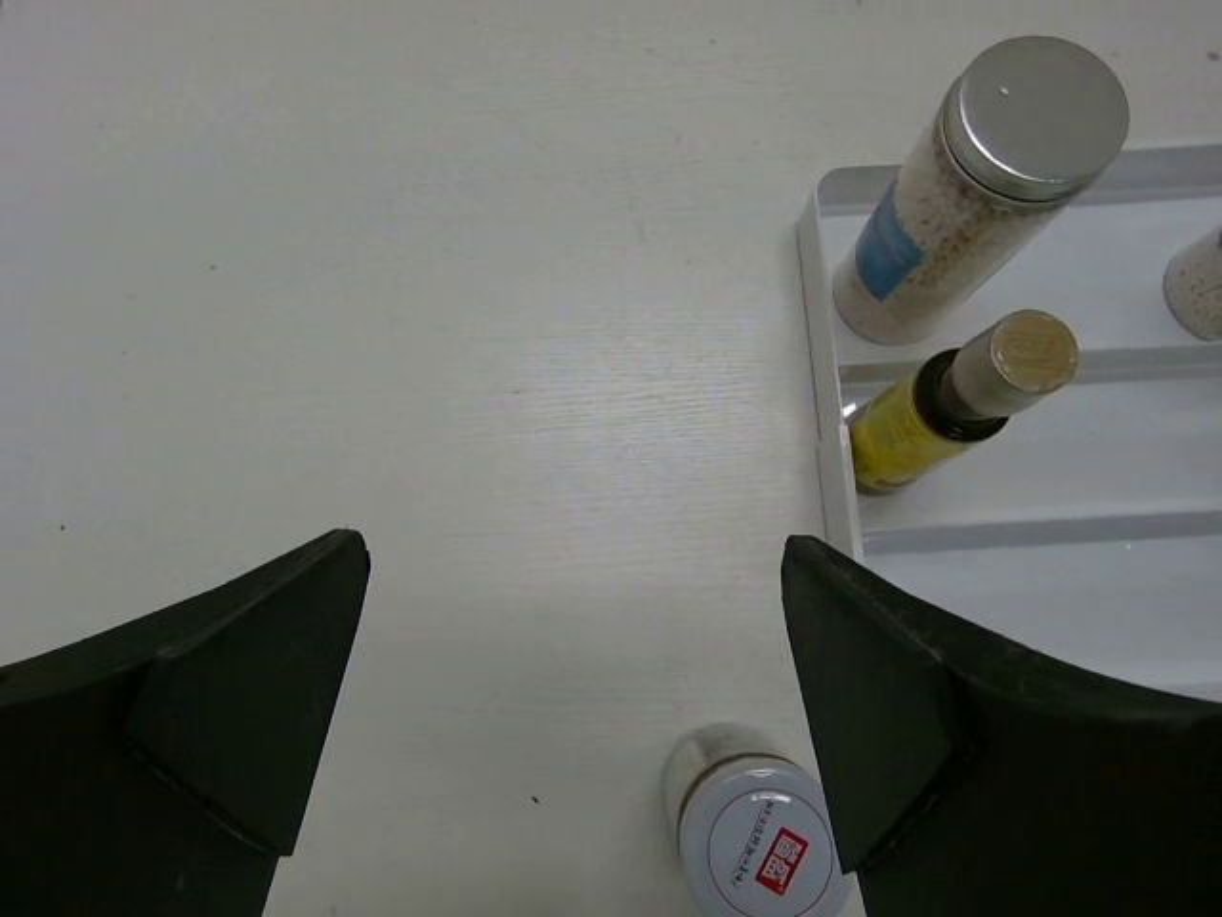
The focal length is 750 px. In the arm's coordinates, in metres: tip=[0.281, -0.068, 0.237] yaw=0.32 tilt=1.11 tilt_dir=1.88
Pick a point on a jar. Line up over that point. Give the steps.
Jar: at (1033, 119)
Where the gripper would land: (577, 601)
Error right in the image ≈ 0.153 m
Error up in the image ≈ 0.153 m
Image right, in the arm's axes = (cos(yaw), sin(yaw)) = (cos(0.32), sin(0.32)) = (0.949, 0.315)
Image up, in the arm's axes = (-sin(yaw), cos(yaw)) = (-0.315, 0.949)
Move = error right * image right + error up * image up = 0.153 * (0.949, 0.315) + 0.153 * (-0.315, 0.949) = (0.097, 0.193) m
Target = tip + move = (0.281, -0.068) + (0.097, 0.193) = (0.378, 0.125) m
Length of the move = sqrt(0.097^2 + 0.193^2) = 0.216 m
Already lined up (within 0.02 m)? 0.216 >= 0.02, so no
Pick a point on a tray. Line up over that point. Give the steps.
Tray: at (1072, 535)
Where the gripper would land: (577, 601)
Error right in the image ≈ 0.246 m
Error up in the image ≈ 0.031 m
Image right, in the arm's axes = (cos(yaw), sin(yaw)) = (cos(0.32), sin(0.32)) = (0.949, 0.315)
Image up, in the arm's axes = (-sin(yaw), cos(yaw)) = (-0.315, 0.949)
Move = error right * image right + error up * image up = 0.246 * (0.949, 0.315) + 0.031 * (-0.315, 0.949) = (0.224, 0.107) m
Target = tip + move = (0.281, -0.068) + (0.224, 0.107) = (0.505, 0.039) m
Length of the move = sqrt(0.224^2 + 0.107^2) = 0.248 m
Already lined up (within 0.02 m)? 0.248 >= 0.02, so no
